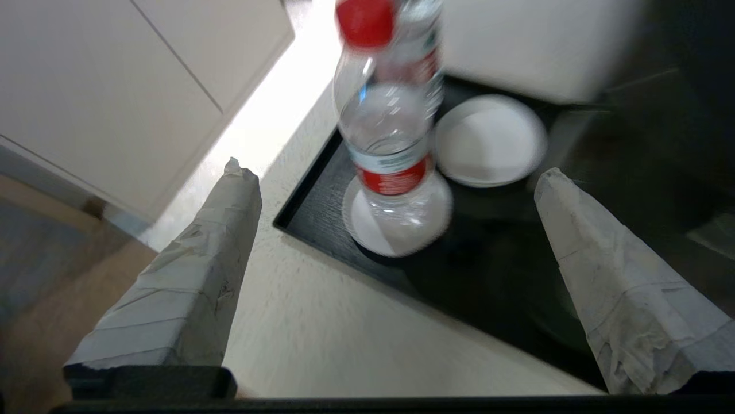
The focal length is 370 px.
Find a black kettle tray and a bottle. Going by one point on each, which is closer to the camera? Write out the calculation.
Black kettle tray: pixel (480, 275), depth ≈ 30.6 cm
Bottle: pixel (383, 124), depth ≈ 21.7 cm
Comparison: 21.7 < 30.6
Closer to the camera: bottle
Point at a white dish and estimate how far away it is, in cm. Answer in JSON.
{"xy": [491, 133], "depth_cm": 35.3}
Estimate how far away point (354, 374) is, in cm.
29.4
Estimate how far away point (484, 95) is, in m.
0.38
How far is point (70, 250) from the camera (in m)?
1.41
